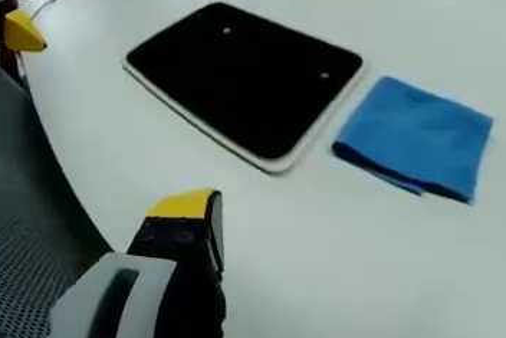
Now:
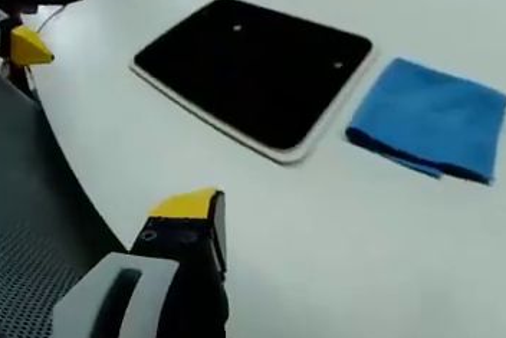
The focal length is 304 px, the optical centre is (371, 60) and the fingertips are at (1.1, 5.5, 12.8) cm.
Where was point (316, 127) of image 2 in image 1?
[305, 139]
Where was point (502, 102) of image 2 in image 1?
[486, 125]
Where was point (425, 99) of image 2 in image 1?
[412, 117]
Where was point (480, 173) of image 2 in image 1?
[461, 193]
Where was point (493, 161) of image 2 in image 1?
[475, 182]
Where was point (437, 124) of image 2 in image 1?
[423, 143]
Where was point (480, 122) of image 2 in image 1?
[465, 144]
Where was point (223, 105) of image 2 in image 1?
[212, 110]
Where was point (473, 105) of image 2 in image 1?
[459, 127]
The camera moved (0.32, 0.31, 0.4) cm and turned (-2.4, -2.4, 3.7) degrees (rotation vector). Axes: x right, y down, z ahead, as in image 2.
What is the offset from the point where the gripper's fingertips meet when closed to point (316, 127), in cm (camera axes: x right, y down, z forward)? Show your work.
Same point in image 1: (305, 139)
Lens distortion: small
Without the rotation = (305, 139) rotated by (2.4, 2.4, -3.7) degrees = (324, 129)
Shift in x = 324 − 316 = 8 px, too small to triangulate
Depth by eye ≈ 21.7 cm
Right of the camera = (x − centre x) × depth / focal length = (316 − 371) × 21.7 / 304 = -3.9 cm
Down from the camera = (y − centre y) × depth / focal length = (127 − 60) × 21.7 / 304 = 4.8 cm
Offset = (right, down, depth) − fingertips = (-3.9, 4.8, 21.7) − (1.1, 5.5, 12.8) = (-5.0, -0.7, 8.9) cm
Would the fingertips close on that exact spot? no
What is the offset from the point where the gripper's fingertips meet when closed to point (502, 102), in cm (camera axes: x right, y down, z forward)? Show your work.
Same point in image 1: (486, 125)
Lens distortion: too large to triangulate
Depth by eye ≈ 24.0 cm
Right of the camera ≈ 11.1 cm
Down from the camera ≈ 3.6 cm
Offset = (right, down, depth) − fingertips = (11.1, 3.6, 24.0) − (1.1, 5.5, 12.8) = (10.0, -1.9, 11.2) cm
Would the fingertips close on that exact spot? no
